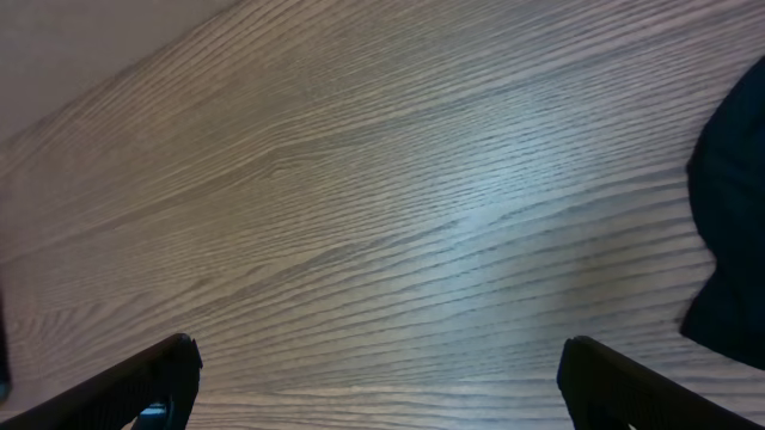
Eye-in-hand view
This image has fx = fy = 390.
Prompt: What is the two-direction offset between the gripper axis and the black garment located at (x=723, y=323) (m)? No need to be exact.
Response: Right: 0.21 metres and down: 0.08 metres.

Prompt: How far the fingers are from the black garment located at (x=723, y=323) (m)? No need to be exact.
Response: 0.25 metres.

